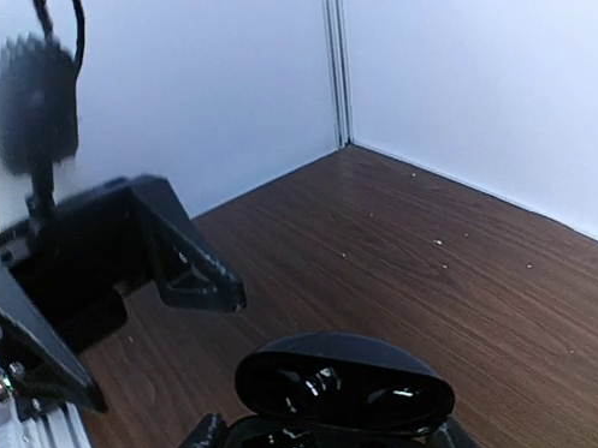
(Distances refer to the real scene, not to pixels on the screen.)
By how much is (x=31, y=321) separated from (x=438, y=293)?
0.465 m

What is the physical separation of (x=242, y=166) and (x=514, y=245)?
53.8cm

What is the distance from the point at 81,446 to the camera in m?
0.355

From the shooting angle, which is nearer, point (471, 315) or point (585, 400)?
point (585, 400)

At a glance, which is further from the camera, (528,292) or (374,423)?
(528,292)

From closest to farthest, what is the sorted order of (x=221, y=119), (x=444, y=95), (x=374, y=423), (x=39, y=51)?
(x=374, y=423), (x=39, y=51), (x=444, y=95), (x=221, y=119)

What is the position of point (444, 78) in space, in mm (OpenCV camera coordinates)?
(263, -265, 678)

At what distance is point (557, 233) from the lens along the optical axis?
0.550 metres

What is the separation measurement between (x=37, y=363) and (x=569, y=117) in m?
0.680

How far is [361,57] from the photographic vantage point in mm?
819

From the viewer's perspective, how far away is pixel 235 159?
2.655ft

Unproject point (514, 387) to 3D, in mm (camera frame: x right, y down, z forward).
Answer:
(220, 171, 358)

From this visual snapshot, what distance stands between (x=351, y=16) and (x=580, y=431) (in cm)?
82.7

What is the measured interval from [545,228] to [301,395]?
2.037 feet

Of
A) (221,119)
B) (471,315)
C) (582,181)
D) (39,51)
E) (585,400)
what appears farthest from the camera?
(221,119)

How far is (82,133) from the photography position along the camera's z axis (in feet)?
1.962

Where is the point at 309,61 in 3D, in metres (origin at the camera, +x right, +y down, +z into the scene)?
(0.021, -0.347, 0.828)

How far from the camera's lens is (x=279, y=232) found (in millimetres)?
653

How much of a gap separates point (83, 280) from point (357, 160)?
714mm

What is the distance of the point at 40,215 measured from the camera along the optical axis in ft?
0.527

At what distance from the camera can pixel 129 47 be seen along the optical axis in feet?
1.938

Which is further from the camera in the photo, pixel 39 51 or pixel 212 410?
pixel 212 410

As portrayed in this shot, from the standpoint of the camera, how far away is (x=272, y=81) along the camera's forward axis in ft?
2.600
